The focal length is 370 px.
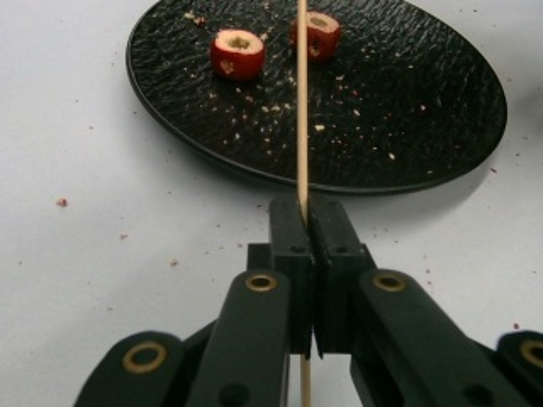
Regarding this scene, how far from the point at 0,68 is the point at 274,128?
0.525 feet

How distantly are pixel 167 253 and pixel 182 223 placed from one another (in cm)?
1.6

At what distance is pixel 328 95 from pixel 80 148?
0.434 ft

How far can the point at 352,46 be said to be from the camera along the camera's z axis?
0.244 meters

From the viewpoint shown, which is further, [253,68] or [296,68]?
[296,68]

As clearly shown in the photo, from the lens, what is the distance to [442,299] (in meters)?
0.147

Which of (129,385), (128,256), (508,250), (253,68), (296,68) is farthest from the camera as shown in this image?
(296,68)

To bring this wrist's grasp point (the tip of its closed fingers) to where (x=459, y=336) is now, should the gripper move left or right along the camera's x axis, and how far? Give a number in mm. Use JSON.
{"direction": "right", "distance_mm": 21}

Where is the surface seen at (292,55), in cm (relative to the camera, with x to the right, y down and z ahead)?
(1.3, -9.2, 22.8)

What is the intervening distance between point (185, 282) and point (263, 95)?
0.110 meters

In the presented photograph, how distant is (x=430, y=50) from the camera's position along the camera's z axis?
0.239 meters

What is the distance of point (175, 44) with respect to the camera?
0.207 m

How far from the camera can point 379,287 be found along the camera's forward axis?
0.229 feet

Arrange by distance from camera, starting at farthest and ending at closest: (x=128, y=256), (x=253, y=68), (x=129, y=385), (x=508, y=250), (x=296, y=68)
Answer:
1. (x=296, y=68)
2. (x=253, y=68)
3. (x=508, y=250)
4. (x=128, y=256)
5. (x=129, y=385)

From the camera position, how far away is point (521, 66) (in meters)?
0.273

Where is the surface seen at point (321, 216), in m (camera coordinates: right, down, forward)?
(0.012, 0.003, 0.092)

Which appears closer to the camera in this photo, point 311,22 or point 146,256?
point 146,256

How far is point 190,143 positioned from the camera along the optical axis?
150 mm

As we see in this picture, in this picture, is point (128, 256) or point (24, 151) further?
point (24, 151)

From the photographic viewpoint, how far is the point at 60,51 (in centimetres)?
21.7

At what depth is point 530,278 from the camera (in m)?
0.158

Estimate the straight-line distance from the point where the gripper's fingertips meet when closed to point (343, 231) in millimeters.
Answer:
29

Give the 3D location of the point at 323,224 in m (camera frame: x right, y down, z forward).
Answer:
(0.012, 0.005, 0.089)

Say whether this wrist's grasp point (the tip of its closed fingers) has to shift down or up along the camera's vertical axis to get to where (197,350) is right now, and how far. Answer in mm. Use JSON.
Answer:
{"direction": "down", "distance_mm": 20}

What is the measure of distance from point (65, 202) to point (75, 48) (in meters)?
0.122

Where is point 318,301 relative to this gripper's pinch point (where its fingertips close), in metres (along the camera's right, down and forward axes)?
(0.003, 0.015, -0.031)

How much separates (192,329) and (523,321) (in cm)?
12.7
